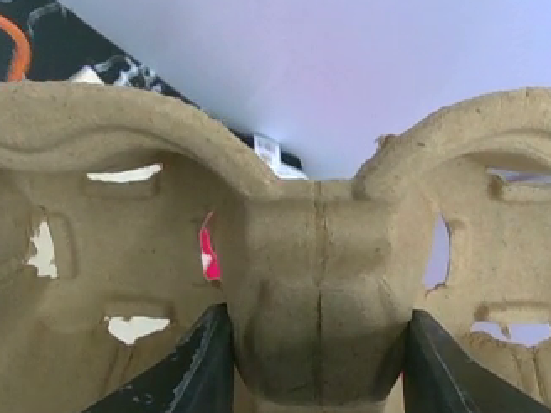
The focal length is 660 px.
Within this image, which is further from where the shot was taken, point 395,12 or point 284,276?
point 395,12

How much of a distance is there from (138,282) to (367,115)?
0.498 metres

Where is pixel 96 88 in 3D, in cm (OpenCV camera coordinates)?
(-3.2, -2.1, 12.1)

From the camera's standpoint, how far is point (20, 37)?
0.597 m

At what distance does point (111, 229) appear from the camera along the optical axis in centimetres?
17.8

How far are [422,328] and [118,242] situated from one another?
3.62 inches

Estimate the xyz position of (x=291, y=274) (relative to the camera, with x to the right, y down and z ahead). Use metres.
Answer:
(0.003, 0.013, 0.128)

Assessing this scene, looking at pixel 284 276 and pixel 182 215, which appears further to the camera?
pixel 182 215

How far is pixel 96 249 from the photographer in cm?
18.0

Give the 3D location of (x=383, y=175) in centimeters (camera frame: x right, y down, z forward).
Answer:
(2.0, -0.6, 12.1)

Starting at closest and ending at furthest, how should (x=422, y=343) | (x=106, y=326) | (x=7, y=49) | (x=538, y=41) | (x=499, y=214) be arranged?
1. (x=422, y=343)
2. (x=499, y=214)
3. (x=106, y=326)
4. (x=538, y=41)
5. (x=7, y=49)

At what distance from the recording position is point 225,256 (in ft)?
0.462

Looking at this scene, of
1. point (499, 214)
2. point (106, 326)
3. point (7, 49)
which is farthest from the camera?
point (7, 49)

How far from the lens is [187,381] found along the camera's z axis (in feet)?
0.305

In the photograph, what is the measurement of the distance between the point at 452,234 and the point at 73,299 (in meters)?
0.105

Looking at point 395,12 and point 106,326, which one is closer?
point 106,326

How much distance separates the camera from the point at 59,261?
18.2 centimetres

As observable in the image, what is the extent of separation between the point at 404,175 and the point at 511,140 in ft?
0.068

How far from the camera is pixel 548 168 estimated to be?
0.123 meters

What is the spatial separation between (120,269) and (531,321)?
11.3cm

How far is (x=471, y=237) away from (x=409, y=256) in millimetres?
42

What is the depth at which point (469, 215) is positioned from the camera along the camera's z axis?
16.7 centimetres

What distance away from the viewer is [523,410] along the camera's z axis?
79mm
